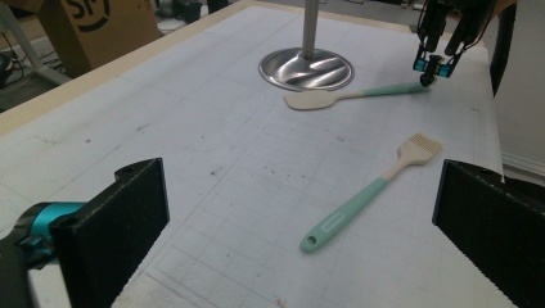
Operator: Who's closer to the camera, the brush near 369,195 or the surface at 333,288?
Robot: The surface at 333,288, it seems.
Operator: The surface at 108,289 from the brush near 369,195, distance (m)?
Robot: About 0.228m, straight-line.
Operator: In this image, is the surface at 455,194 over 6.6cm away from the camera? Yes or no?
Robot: Yes
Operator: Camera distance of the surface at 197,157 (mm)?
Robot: It's 293mm away.
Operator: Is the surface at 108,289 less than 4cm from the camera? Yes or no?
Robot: No
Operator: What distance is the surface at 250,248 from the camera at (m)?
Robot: 0.219m, roughly.
